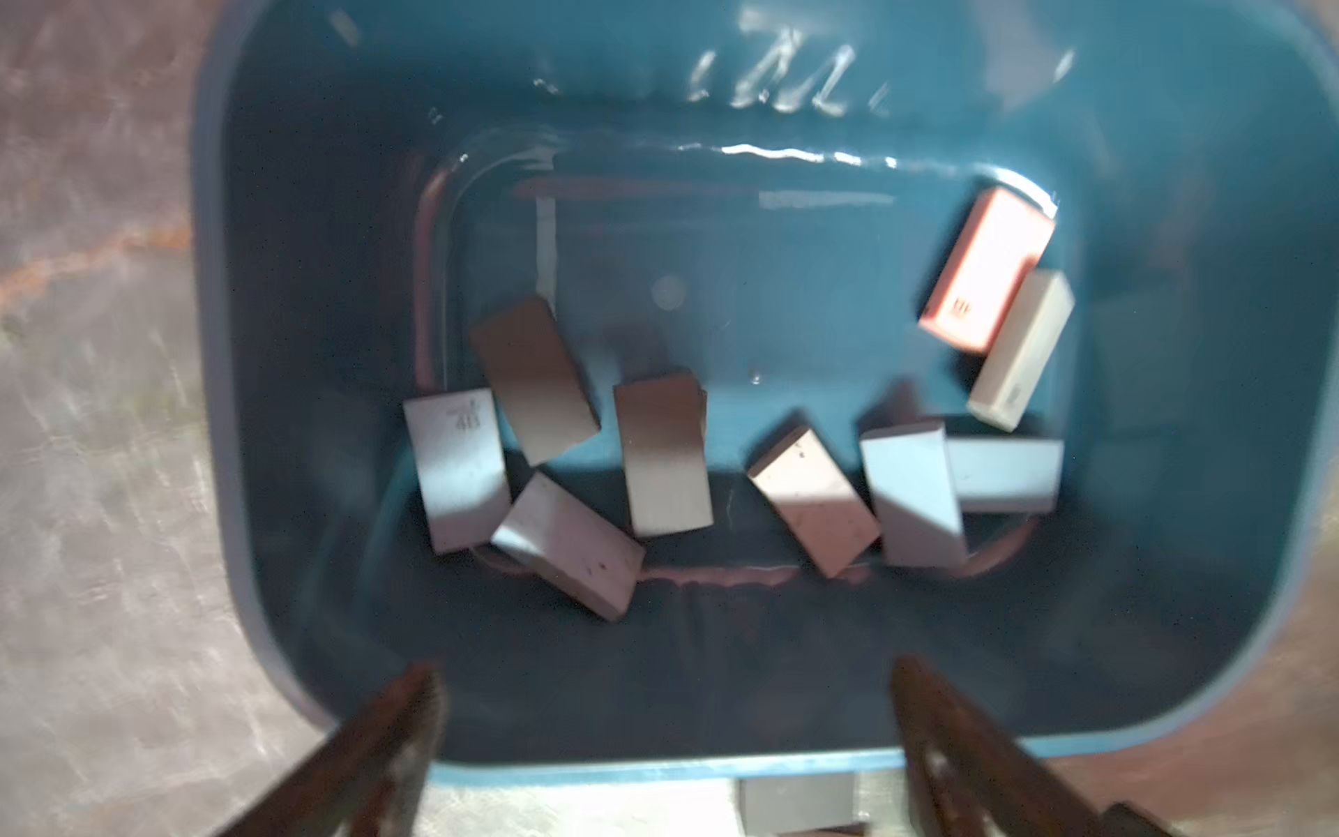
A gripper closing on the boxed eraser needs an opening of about 1.0 inches.
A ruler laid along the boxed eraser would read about 1.8 inches.
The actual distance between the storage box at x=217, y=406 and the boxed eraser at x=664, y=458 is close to 3.9 inches.
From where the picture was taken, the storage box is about 3.4 inches away.
